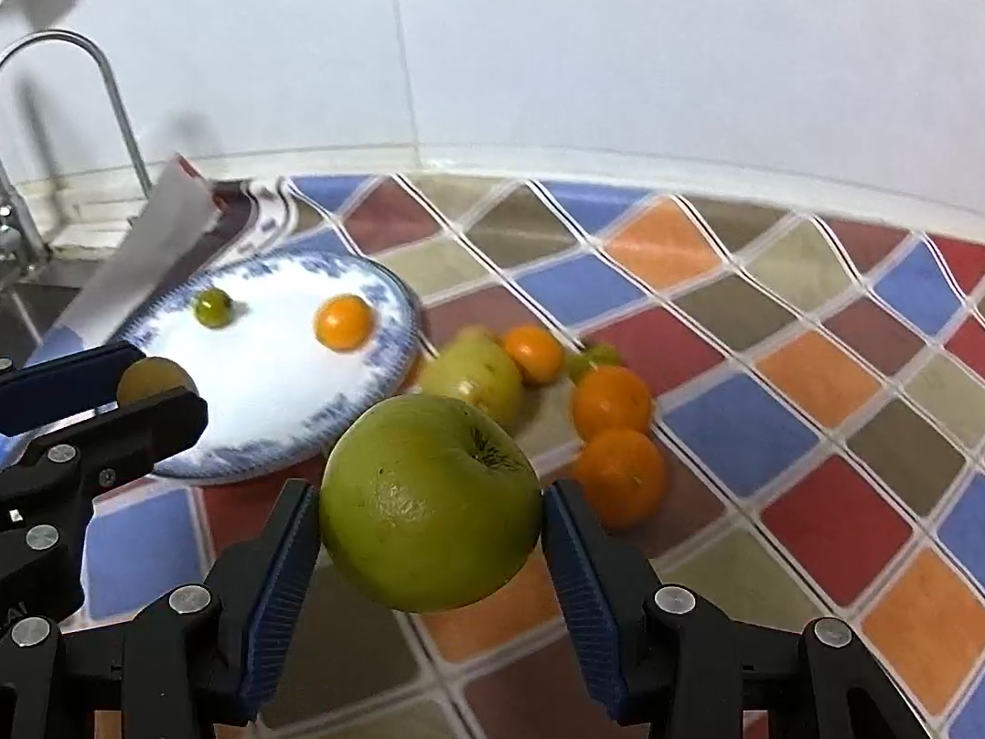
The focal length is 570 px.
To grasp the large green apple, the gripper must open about 46 millimetres.
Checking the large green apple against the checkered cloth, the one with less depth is the large green apple.
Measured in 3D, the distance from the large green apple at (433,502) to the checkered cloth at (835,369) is 308 millimetres.
